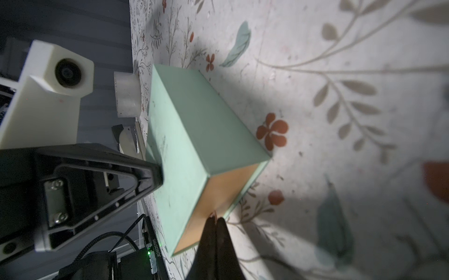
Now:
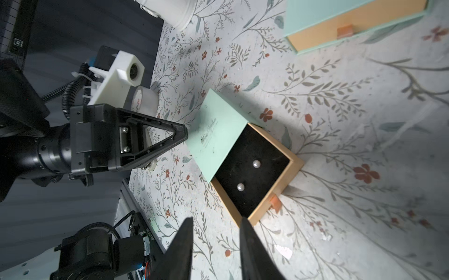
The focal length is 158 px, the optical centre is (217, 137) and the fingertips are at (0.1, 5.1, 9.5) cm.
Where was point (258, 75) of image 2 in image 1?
[247, 20]
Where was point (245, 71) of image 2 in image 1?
[220, 18]
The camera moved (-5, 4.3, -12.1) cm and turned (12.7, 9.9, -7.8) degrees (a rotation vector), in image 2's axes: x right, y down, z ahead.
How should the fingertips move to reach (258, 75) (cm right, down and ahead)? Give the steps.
In image 1: (247, 20)
Lens distortion: small
With the camera's turn undone = (247, 20) rotated by (-12.7, -9.9, 7.8) degrees = (229, 72)
Disparity in x = 229 - 258 = -29 px
Pixels from centre = 229 - 217 = 12 px
Depth = (focal length × move right - pixels from centre × move ahead) / disparity = (158 × (-5) - 12 × (-12.1)) / (-29) = (-790 - (-145.2)) / (-29) = -644.8 / (-29) = 22.2 cm
Right of the camera ≈ 5.8 cm
Down from the camera ≈ -8.1 cm
Offset = (right, down, depth) - fingertips = (5.8, -8.1, 22.2) - (0.1, 5.1, 9.5) = (5.7, -13.2, 12.7) cm
Between the fingers? no
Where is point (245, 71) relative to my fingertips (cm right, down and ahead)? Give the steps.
In image 1: (220, 18)
Lens distortion: small
With the camera's turn undone = (220, 18) rotated by (-12.7, -9.9, 7.8) degrees = (206, 65)
Disparity in x = 206 - 245 = -39 px
Pixels from centre = 206 - 217 = -11 px
Depth = (focal length × move right - pixels from centre × move ahead) / disparity = (158 × (-5) - (-11) × (-12.1)) / (-39) = (-790 - 133.1) / (-39) = -923.1 / (-39) = 23.7 cm
Right of the camera ≈ 4.2 cm
Down from the camera ≈ -9.2 cm
Offset = (right, down, depth) - fingertips = (4.2, -9.2, 23.7) - (0.1, 5.1, 9.5) = (4.1, -14.3, 14.2) cm
Between the fingers? no
